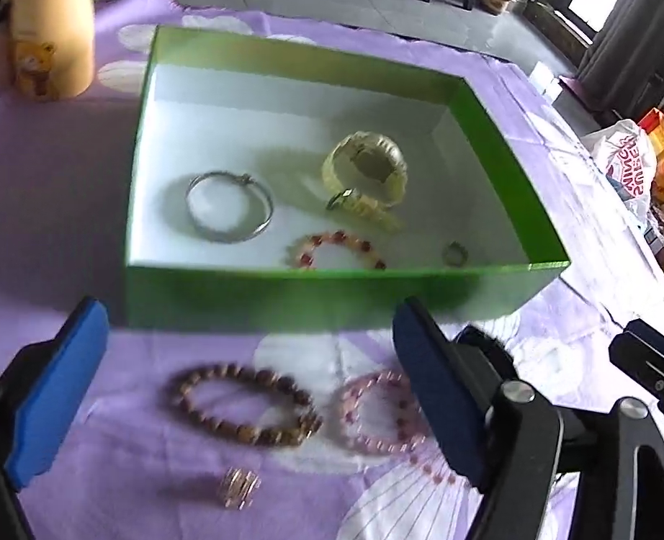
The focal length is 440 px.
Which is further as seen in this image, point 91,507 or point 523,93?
point 523,93

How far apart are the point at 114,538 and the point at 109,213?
0.647 feet

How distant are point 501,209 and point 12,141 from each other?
1.251 feet

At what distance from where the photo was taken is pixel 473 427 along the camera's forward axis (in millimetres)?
81

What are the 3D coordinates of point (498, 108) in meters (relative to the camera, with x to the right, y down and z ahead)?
(0.226, -0.198, 0.525)

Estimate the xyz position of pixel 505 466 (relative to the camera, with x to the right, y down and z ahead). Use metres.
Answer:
(0.030, 0.034, 0.066)

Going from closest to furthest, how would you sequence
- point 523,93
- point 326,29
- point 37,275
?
point 37,275 < point 326,29 < point 523,93

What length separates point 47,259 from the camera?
0.223 metres

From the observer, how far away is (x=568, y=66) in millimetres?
2220

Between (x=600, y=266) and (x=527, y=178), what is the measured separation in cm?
19.2

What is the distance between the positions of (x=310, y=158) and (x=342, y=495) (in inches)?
9.76

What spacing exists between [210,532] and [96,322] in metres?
0.147

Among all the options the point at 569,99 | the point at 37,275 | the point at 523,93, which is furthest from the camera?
the point at 569,99

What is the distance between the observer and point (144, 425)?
0.203 meters

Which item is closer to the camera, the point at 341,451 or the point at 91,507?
the point at 91,507

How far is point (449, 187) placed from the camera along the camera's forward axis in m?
0.385

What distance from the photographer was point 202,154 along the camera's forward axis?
30.8 cm

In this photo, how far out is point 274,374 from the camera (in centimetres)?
23.8

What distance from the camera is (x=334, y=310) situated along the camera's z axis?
0.241 m

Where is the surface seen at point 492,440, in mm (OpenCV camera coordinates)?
(31, 33, 77)

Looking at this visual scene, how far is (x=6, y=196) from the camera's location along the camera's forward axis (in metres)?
0.229

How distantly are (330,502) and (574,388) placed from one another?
221mm
